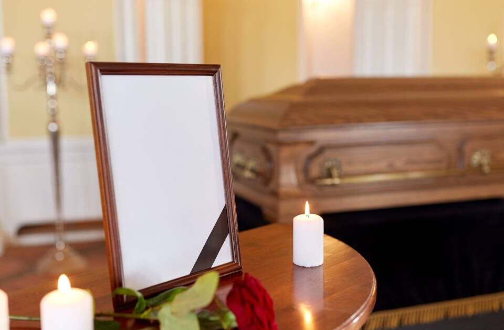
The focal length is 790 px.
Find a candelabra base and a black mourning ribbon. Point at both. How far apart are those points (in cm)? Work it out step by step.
Candelabra base: at (61, 261), depth ≈ 392.1 cm
Black mourning ribbon: at (213, 243), depth ≈ 121.8 cm
Difference across the image ≈ 95.9 cm
Depth difference = 392.1 − 121.8 = 270.3 cm
Straight-line distance = √(difference across the image² + depth difference²) = √(95.9² + 270.3²) = 286.8 cm
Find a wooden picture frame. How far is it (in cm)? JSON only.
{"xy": [115, 154], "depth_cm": 111.7}
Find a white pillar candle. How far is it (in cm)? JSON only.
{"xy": [308, 239], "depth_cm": 127.4}
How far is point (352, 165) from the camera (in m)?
2.359
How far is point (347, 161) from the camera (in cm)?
235.2
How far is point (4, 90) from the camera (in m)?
4.356
